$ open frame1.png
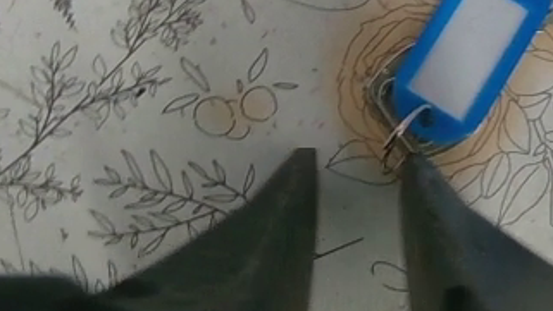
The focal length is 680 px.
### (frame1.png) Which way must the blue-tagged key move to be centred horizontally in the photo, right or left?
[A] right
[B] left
[B]

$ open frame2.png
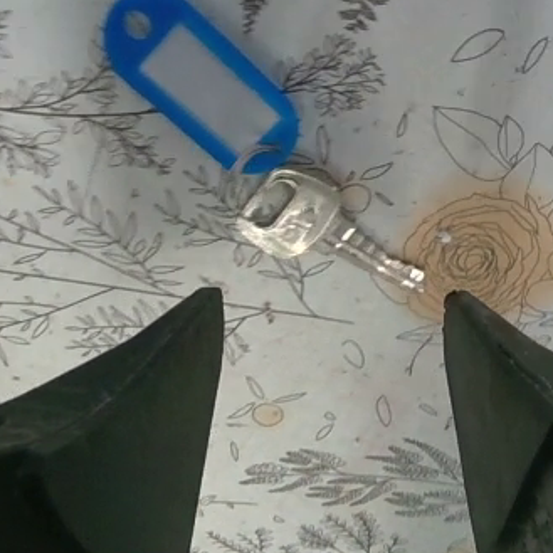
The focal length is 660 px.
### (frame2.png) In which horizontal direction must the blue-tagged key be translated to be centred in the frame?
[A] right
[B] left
[A]

